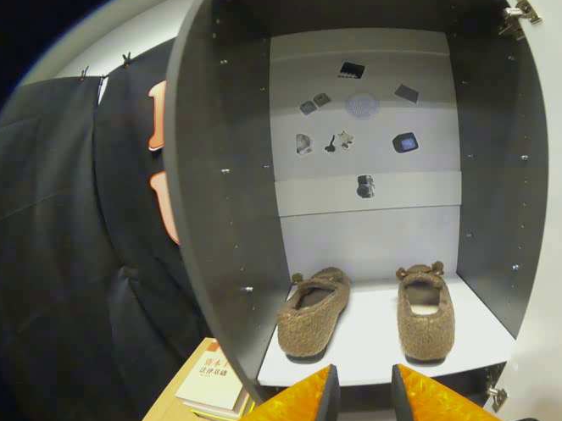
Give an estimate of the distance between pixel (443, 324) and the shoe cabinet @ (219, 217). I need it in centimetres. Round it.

about 28 centimetres

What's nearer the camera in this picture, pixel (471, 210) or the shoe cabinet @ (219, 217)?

the shoe cabinet @ (219, 217)

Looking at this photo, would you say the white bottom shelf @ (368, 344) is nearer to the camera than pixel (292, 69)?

yes

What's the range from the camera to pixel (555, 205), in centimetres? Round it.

about 15 centimetres

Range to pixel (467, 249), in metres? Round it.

about 0.40 metres

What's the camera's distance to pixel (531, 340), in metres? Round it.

about 0.16 metres

